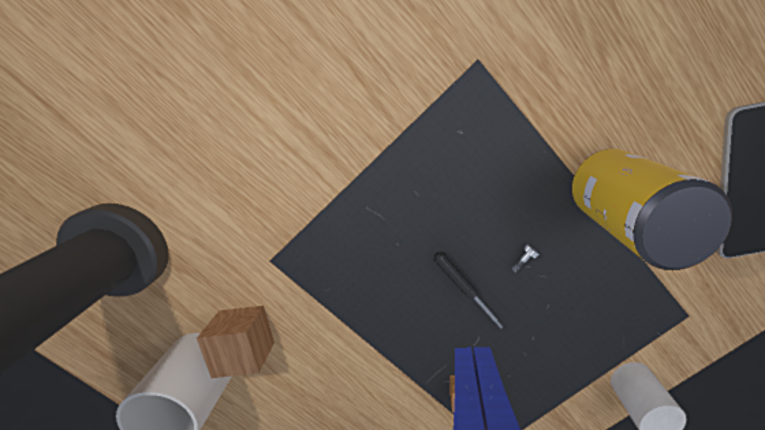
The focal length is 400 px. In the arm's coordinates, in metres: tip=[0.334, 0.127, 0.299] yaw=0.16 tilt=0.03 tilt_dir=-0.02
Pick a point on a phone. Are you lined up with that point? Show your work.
Phone: pixel (764, 172)
Where the gripper would land: (431, 163)
Offset right in the picture: about 0.311 m
Offset up in the picture: about -0.021 m
Picture right, in the arm's axes = (cos(yaw), sin(yaw)) = (cos(0.16), sin(0.16)) = (0.987, 0.159)
Picture up, in the arm's axes = (-sin(yaw), cos(yaw)) = (-0.159, 0.987)
Move = offset right * picture right + offset up * picture up = 0.311 * (0.987, 0.159) + (-0.021) * (-0.159, 0.987) = (0.310, 0.029) m
Goal = tip + move = (0.334, 0.127) + (0.310, 0.029) = (0.644, 0.156) m
Distance to move = sqrt(0.310^2 + 0.029^2) = 0.311 m
Lined up (within 0.02 m)? 0.311 >= 0.02, so no
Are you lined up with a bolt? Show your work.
Bolt: pixel (525, 257)
Where the gripper would land: (431, 163)
Offset right in the picture: about 0.089 m
Offset up in the picture: about -0.095 m
Picture right, in the arm's axes = (cos(yaw), sin(yaw)) = (cos(0.16), sin(0.16)) = (0.987, 0.159)
Picture up, in the arm's axes = (-sin(yaw), cos(yaw)) = (-0.159, 0.987)
Move = offset right * picture right + offset up * picture up = 0.089 * (0.987, 0.159) + (-0.095) * (-0.159, 0.987) = (0.103, -0.080) m
Goal = tip + move = (0.334, 0.127) + (0.103, -0.080) = (0.437, 0.047) m
Distance to move = sqrt(0.103^2 + (-0.080)^2) = 0.130 m
Lined up (within 0.02 m)? 0.130 >= 0.02, so no
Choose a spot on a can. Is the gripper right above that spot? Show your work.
Can: pixel (653, 208)
Where the gripper would land: (431, 163)
Offset right in the picture: about 0.140 m
Offset up in the picture: about -0.009 m
Picture right, in the arm's axes = (cos(yaw), sin(yaw)) = (cos(0.16), sin(0.16)) = (0.987, 0.159)
Picture up, in the arm's axes = (-sin(yaw), cos(yaw)) = (-0.159, 0.987)
Move = offset right * picture right + offset up * picture up = 0.140 * (0.987, 0.159) + (-0.009) * (-0.159, 0.987) = (0.140, 0.013) m
Goal = tip + move = (0.334, 0.127) + (0.140, 0.013) = (0.474, 0.140) m
Distance to move = sqrt(0.140^2 + 0.013^2) = 0.141 m
Lined up (within 0.02 m)? 0.141 >= 0.02, so no
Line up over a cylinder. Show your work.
Cylinder: pixel (648, 402)
Where the gripper would land: (431, 163)
Offset right in the picture: about 0.211 m
Offset up in the picture: about -0.244 m
Picture right, in the arm's axes = (cos(yaw), sin(yaw)) = (cos(0.16), sin(0.16)) = (0.987, 0.159)
Picture up, in the arm's axes = (-sin(yaw), cos(yaw)) = (-0.159, 0.987)
Move = offset right * picture right + offset up * picture up = 0.211 * (0.987, 0.159) + (-0.244) * (-0.159, 0.987) = (0.247, -0.207) m
Goal = tip + move = (0.334, 0.127) + (0.247, -0.207) = (0.581, -0.080) m
Distance to move = sqrt(0.247^2 + (-0.207)^2) = 0.322 m
Lined up before the move (within 0.02 m)? 0.322 >= 0.02, so no
